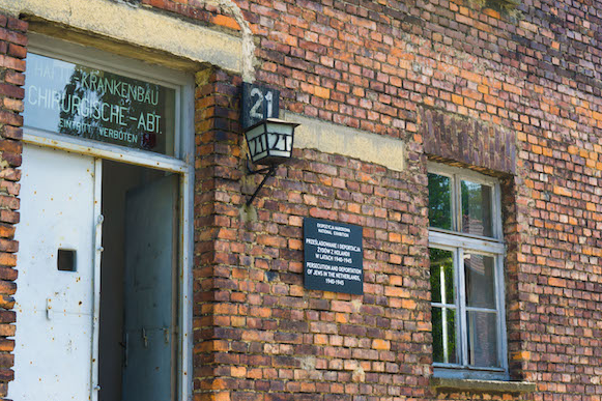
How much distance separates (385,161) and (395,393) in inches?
67.1

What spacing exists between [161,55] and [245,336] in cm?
188

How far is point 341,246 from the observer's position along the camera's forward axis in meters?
6.81

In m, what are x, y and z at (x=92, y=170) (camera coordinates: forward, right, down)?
(5.99, -1.29, -0.19)

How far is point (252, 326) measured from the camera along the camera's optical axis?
6.21 meters

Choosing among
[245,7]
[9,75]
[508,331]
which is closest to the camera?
[9,75]

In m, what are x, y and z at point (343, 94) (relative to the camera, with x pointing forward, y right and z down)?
(7.12, 0.31, -0.78)

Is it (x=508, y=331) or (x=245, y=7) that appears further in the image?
(x=508, y=331)

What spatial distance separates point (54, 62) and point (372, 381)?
3049 mm

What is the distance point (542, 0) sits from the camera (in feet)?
29.0

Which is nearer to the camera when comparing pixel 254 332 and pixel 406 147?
pixel 254 332

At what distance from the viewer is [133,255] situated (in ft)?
22.7

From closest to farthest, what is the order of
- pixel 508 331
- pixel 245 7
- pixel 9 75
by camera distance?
pixel 9 75 → pixel 245 7 → pixel 508 331

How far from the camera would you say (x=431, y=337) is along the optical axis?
729 centimetres

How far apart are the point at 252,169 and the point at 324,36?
50.3 inches

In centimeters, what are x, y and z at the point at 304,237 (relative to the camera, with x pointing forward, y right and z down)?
(661, 2, 25)

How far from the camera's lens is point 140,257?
6.77 meters

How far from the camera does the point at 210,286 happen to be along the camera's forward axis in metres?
6.13

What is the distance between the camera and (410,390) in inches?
277

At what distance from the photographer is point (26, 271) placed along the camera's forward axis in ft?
18.2

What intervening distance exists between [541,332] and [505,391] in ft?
2.33

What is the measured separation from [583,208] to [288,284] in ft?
11.3
